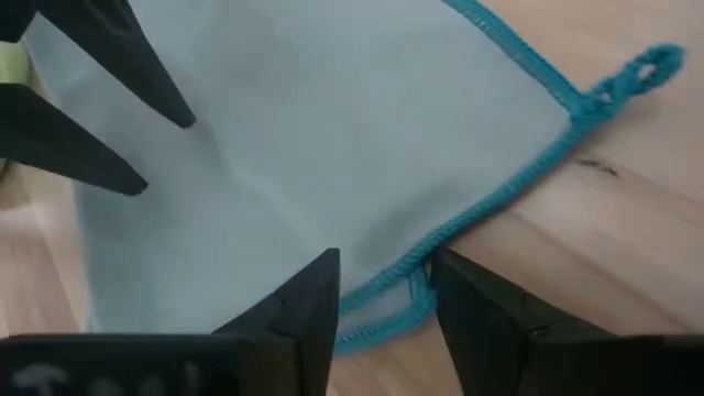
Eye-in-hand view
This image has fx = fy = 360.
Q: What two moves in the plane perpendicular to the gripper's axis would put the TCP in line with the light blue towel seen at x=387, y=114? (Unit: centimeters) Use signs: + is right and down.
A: 0.1, -4.1
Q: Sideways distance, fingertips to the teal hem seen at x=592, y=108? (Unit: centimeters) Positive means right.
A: 5.0
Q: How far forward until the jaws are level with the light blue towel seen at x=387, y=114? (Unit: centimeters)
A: 2.1
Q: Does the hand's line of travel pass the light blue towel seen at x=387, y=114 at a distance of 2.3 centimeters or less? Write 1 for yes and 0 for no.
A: 0
